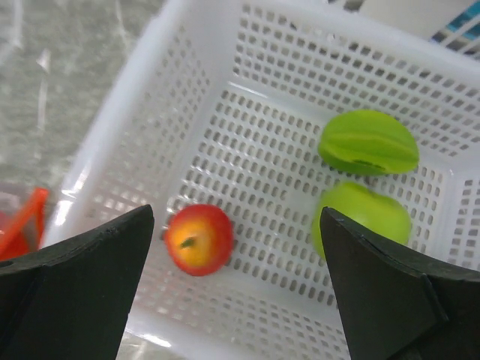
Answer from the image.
How far are the fingers' ends from the green fruit at column 362, row 142, in centimetres?
=> 15.6
